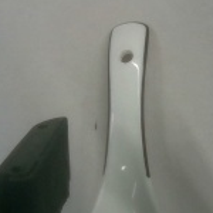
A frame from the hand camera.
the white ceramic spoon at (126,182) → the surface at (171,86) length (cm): 4.8
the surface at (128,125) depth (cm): 12.3
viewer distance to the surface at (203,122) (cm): 13.4
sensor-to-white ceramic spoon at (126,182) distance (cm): 12.0
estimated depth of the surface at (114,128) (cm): 12.5
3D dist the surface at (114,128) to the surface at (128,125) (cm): 0.6
